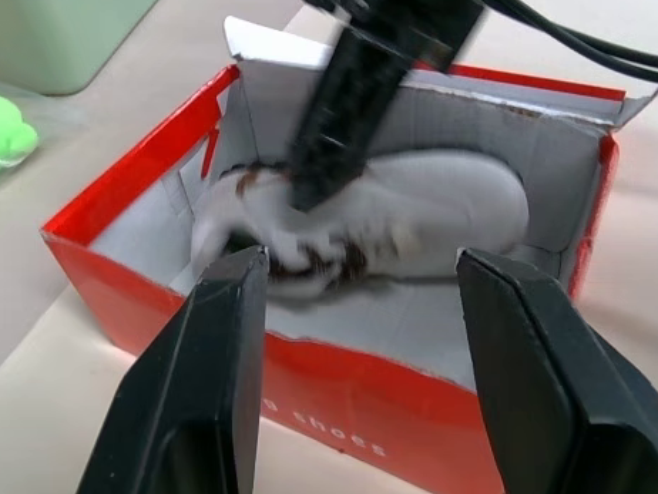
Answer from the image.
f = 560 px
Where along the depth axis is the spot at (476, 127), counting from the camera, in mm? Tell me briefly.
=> Its depth is about 257 mm.
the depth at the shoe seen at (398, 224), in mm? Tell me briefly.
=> I'd estimate 253 mm.
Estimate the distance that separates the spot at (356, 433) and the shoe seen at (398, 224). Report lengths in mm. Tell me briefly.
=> Approximately 92 mm.
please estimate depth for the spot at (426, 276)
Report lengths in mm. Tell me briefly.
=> Somewhere near 269 mm.
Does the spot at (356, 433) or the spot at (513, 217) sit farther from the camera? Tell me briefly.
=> The spot at (513, 217).
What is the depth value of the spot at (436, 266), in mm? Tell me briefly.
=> Maybe 262 mm.
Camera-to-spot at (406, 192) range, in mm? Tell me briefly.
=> That's 252 mm.
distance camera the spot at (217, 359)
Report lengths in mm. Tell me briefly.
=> About 66 mm.
